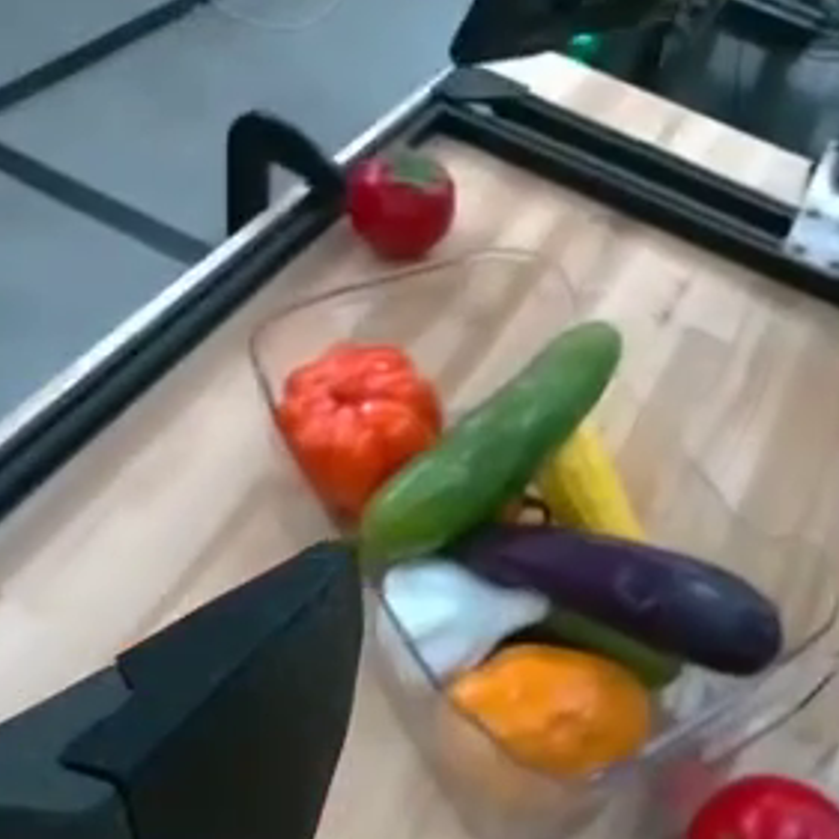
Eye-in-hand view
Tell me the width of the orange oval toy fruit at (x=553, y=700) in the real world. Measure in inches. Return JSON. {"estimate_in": 2.5}
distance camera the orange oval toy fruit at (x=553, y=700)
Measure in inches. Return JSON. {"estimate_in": 15.4}
